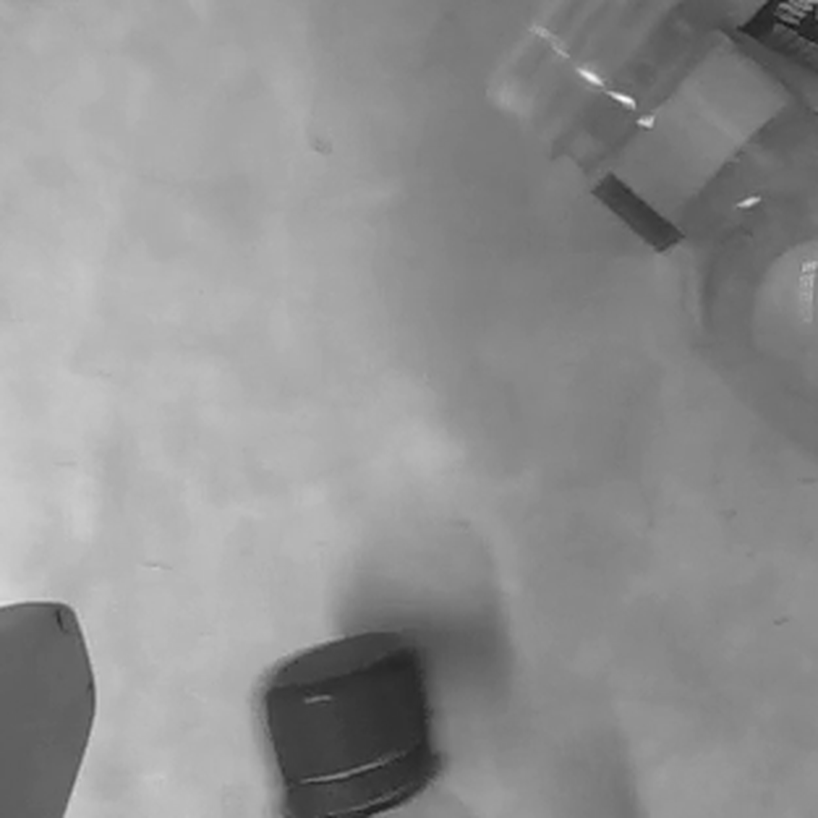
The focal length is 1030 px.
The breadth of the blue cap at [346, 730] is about 2.7 centimetres.
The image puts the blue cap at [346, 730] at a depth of 17.1 centimetres.
